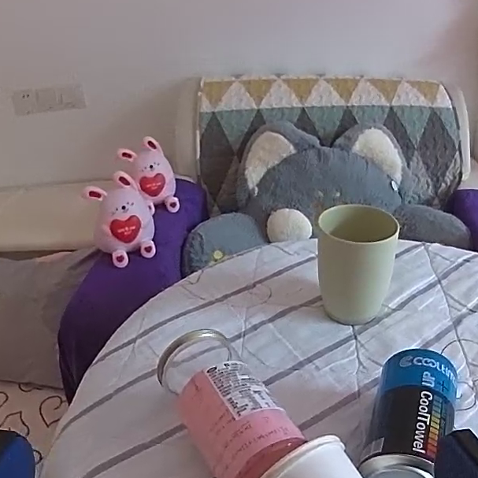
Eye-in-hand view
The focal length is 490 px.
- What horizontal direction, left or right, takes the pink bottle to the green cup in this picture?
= right
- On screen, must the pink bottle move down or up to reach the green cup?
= up
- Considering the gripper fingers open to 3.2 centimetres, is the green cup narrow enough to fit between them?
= No.
